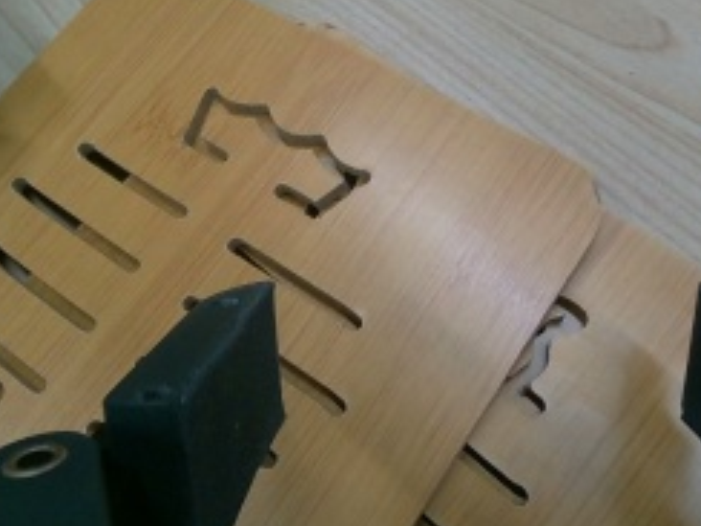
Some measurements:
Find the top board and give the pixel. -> (429, 260)
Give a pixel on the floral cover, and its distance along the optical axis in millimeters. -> I can't find the floral cover in this picture.
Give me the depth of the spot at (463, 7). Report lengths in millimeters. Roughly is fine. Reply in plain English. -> Close to 160 mm.
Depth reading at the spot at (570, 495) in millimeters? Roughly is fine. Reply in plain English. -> I'd estimate 108 mm.
